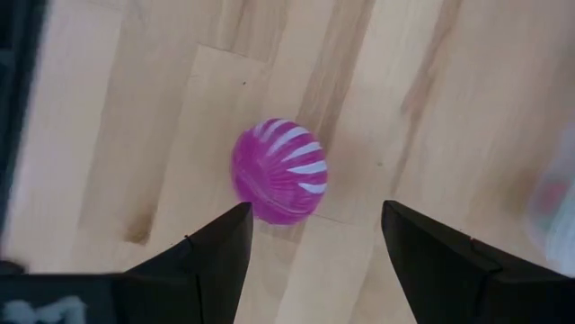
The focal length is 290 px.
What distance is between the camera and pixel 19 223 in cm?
18.7

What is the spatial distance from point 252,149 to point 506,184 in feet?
0.52

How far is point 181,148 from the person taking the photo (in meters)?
0.18

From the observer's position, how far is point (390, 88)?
0.17 meters

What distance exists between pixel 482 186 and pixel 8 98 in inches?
11.73

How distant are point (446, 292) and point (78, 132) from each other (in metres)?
0.21

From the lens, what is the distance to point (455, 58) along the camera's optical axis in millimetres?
169

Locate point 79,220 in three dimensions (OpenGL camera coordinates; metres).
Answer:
(-0.135, -0.037, -0.186)

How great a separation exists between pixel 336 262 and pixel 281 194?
79 millimetres

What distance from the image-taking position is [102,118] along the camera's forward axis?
0.18m

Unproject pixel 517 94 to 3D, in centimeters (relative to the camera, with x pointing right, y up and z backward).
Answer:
(13.6, 4.1, -17.1)

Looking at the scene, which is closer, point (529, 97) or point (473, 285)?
point (473, 285)

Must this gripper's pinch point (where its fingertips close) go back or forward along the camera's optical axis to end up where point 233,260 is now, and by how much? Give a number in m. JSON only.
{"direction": "back", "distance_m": 0.029}

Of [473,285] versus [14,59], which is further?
[14,59]

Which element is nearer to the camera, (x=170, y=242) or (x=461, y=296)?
(x=461, y=296)

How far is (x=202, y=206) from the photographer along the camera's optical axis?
18.3 centimetres

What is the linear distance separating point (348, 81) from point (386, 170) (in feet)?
0.19

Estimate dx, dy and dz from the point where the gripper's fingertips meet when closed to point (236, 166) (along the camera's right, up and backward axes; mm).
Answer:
(-36, 17, -37)

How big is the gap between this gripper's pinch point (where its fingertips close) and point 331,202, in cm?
7.4

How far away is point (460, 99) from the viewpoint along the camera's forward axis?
172 millimetres

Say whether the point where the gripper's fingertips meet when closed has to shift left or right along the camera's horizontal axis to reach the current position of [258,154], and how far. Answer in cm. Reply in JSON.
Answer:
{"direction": "left", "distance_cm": 2.4}

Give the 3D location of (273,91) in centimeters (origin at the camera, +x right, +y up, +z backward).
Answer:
(-0.8, 4.3, -17.4)

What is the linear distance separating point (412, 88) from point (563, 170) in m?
0.11

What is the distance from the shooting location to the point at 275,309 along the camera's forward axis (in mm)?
190

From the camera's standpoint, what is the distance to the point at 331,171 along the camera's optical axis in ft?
0.58
